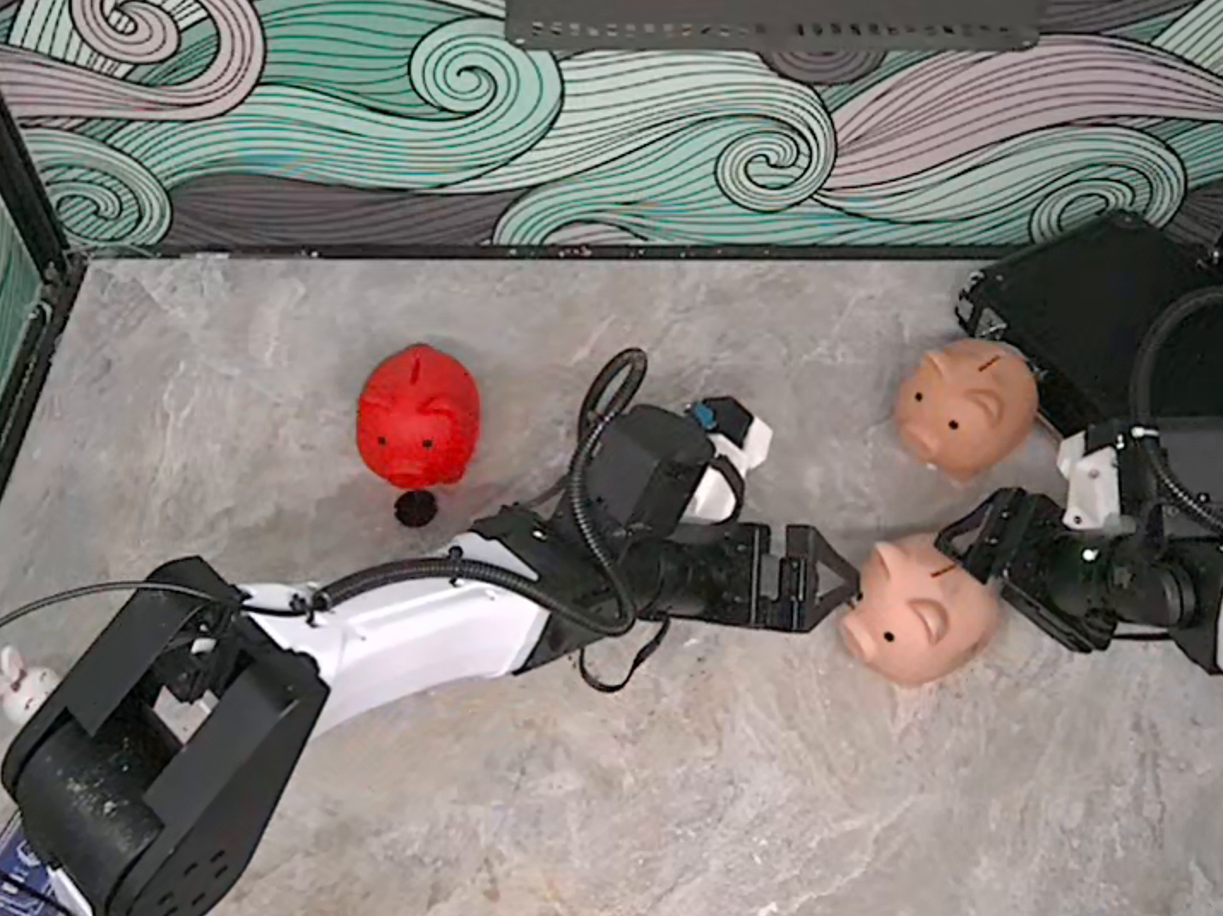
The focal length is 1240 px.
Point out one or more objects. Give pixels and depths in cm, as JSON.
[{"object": "red piggy bank", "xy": [420, 423], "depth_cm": 100.3}]
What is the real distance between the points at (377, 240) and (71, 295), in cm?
29.8
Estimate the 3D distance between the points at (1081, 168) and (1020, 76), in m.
0.138
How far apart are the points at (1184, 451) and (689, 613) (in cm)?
30.8
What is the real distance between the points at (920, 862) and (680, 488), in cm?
35.6
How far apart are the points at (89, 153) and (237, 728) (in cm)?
86.7
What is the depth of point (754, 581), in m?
0.771
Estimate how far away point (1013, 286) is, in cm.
112.5
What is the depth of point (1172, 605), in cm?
66.1
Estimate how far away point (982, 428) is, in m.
0.999
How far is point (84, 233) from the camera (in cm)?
126.2
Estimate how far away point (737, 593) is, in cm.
78.1
